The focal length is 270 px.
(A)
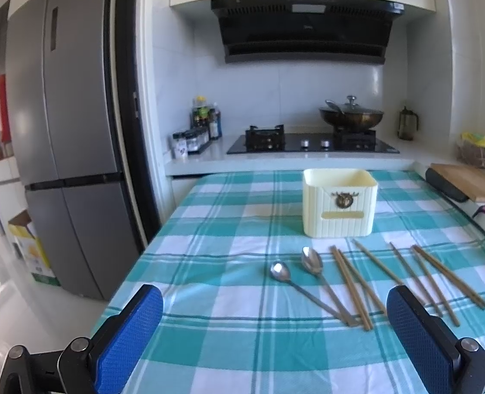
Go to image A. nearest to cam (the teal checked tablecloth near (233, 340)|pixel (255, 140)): teal checked tablecloth near (233, 340)
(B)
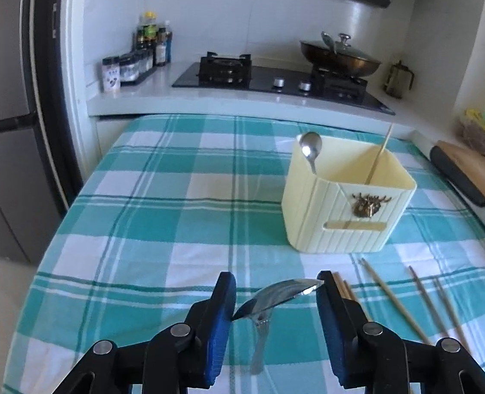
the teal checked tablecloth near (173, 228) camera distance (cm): 38.0
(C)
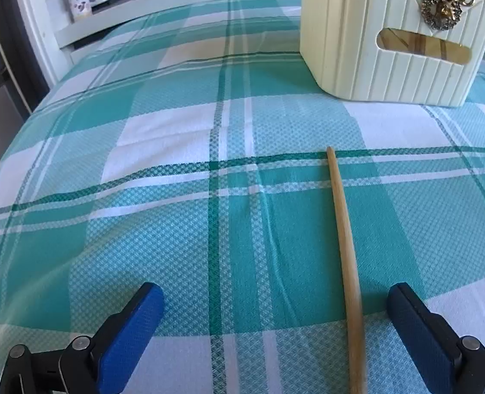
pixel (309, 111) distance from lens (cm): 18.3
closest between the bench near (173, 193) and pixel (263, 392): pixel (263, 392)
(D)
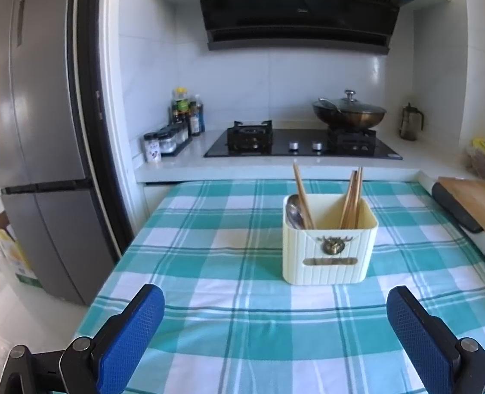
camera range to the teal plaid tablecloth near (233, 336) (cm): 37.2
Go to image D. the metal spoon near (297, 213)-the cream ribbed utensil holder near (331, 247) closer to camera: cream ribbed utensil holder
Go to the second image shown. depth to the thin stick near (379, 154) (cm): 37.8
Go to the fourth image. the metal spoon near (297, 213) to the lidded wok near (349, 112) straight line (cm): 60.4
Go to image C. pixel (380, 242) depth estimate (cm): 11.6
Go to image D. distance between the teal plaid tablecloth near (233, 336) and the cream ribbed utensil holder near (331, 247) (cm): 21.1
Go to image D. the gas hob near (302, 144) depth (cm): 104.3
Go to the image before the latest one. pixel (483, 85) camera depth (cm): 21.9
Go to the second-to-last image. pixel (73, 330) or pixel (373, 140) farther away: pixel (373, 140)
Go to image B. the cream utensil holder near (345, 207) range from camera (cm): 30.7
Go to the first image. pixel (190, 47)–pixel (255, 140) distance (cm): 69.1
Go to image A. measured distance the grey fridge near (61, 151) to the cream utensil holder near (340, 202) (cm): 121.6
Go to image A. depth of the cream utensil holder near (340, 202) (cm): 53.2
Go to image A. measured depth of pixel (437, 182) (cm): 71.7
